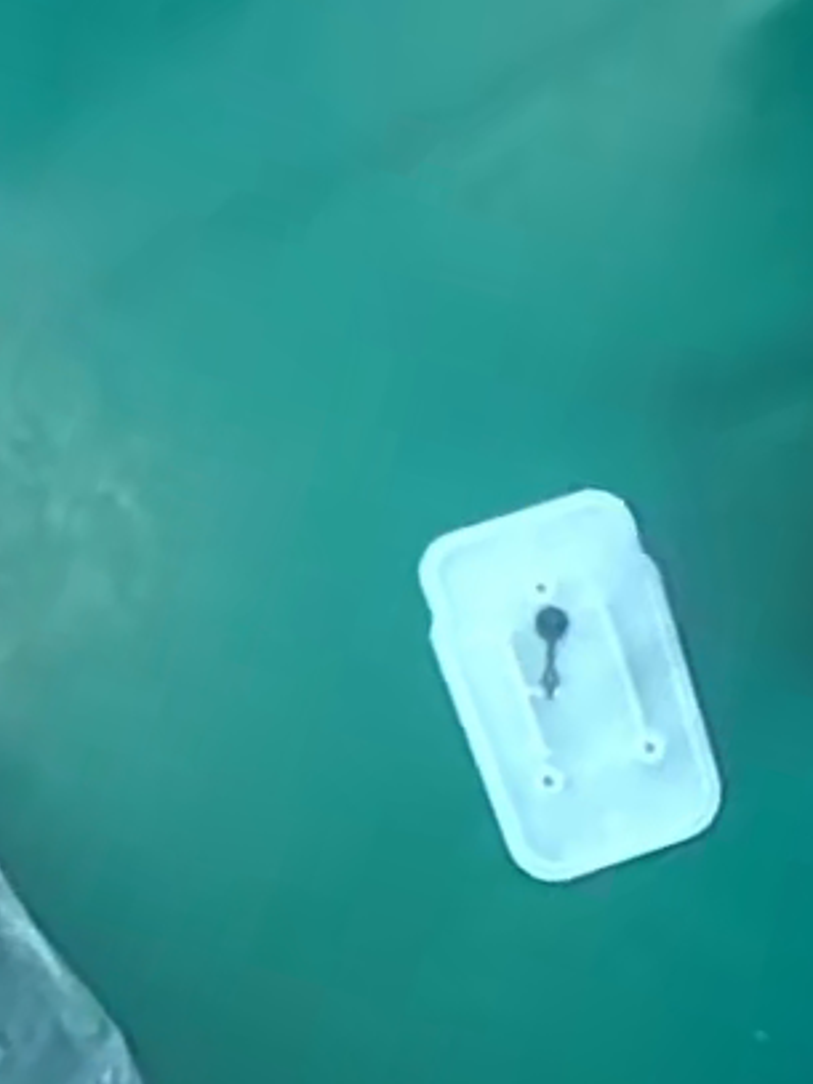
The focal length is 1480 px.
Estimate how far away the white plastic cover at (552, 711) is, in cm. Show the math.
Endpoints: (512, 512), (630, 863)
Physical size ≈ 7.3 cm
Size in pixels = √((630 − 512)² + (863 − 512)²) = 370 px
Depth = focal length × physical size ÷ size in pixels = 1480 × 7.3 ÷ 370 = 29.2 cm
